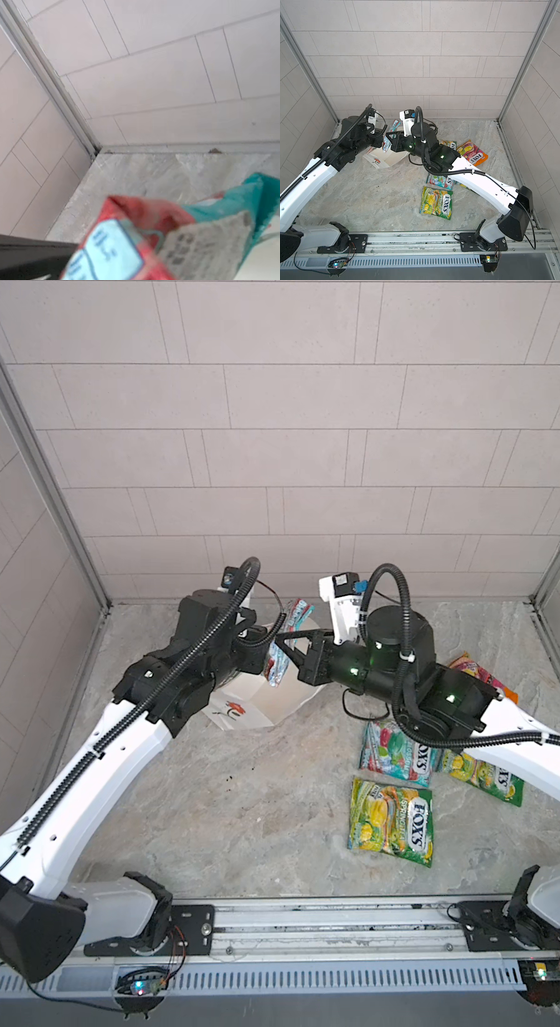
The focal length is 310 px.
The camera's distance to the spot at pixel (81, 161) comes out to 0.843 m.
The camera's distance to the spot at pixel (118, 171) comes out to 0.740 m.
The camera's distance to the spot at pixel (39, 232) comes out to 0.729 m.
